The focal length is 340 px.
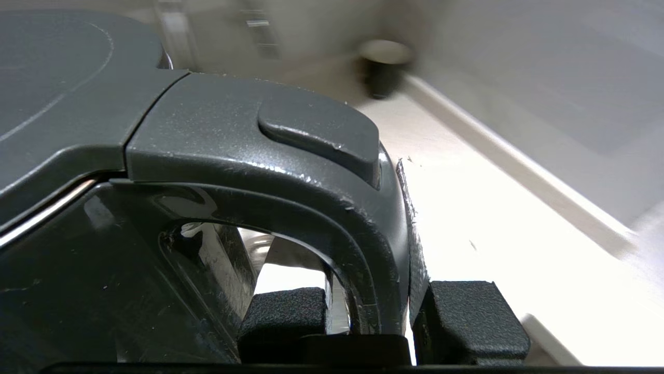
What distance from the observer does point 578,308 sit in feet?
1.468

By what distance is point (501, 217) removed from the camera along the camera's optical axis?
0.543 m

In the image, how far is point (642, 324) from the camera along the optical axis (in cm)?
43.6

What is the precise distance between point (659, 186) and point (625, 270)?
0.135 meters

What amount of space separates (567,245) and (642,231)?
135mm

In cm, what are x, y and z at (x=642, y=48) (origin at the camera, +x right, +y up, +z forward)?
(35.3, 16.5, 37.9)

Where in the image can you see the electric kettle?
[104,155]

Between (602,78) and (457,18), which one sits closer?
(602,78)

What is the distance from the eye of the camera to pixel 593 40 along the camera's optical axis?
41.3cm

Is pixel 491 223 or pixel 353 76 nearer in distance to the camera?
pixel 491 223

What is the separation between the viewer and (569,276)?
0.478 metres

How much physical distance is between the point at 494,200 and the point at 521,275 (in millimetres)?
137

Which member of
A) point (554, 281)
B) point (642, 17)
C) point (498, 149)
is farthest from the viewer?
point (498, 149)

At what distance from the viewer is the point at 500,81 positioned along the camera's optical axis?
0.540 m

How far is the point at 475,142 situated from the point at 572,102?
174 millimetres

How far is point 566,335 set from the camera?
0.426 meters

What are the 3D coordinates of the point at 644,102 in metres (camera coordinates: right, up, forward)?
(0.374, 0.110, 0.399)

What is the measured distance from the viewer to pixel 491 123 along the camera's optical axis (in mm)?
589
